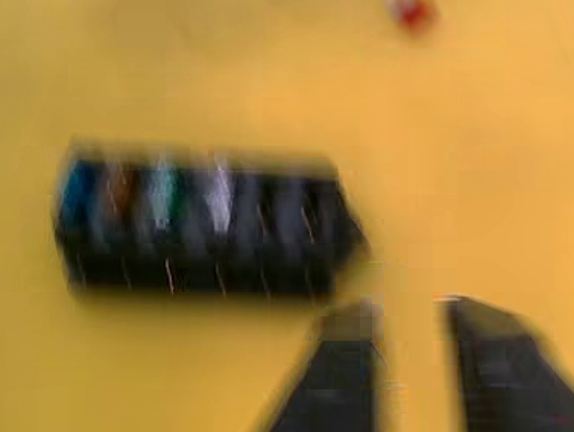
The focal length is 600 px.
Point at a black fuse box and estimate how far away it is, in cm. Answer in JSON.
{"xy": [172, 222], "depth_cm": 19.6}
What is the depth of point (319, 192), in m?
0.206
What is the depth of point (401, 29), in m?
0.270
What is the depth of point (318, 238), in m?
0.200
